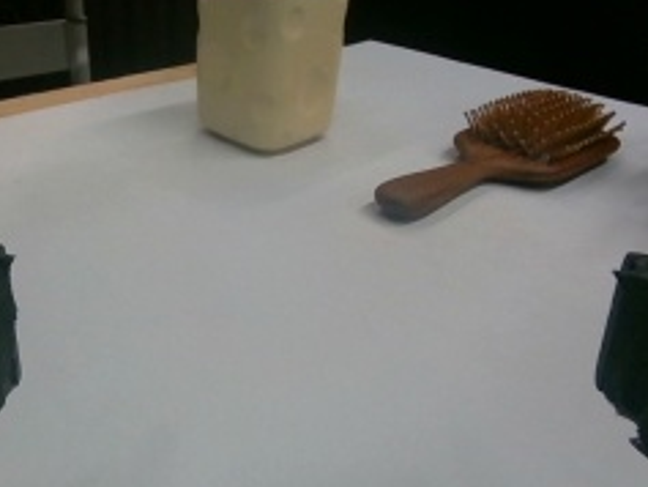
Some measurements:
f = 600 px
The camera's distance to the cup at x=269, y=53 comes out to 37 centimeters.
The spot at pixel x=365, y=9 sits 151 centimeters from the camera.
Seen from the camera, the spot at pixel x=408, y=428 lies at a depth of 22 centimeters.
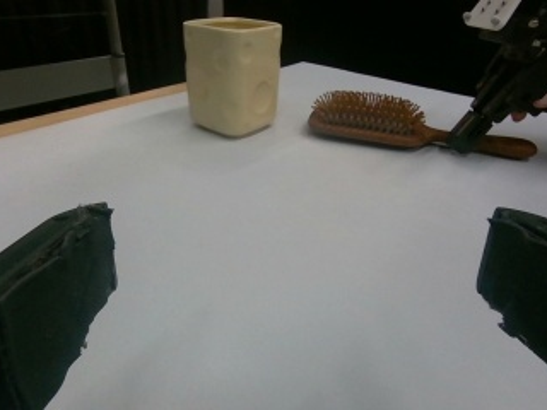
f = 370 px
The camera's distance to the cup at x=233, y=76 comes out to 36 centimeters.
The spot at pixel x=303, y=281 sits 23 centimeters from the camera.
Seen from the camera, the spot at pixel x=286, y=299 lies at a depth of 22 centimeters.
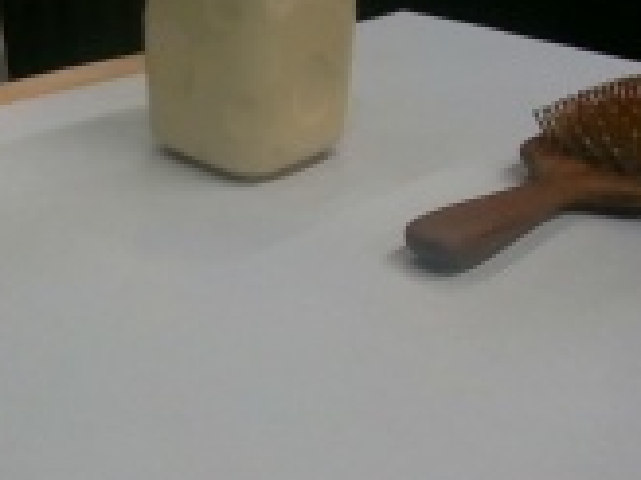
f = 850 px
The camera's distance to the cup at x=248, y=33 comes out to 38 centimeters.
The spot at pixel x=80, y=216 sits 37 centimeters from the camera.
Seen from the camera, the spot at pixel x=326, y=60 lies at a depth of 41 centimeters.
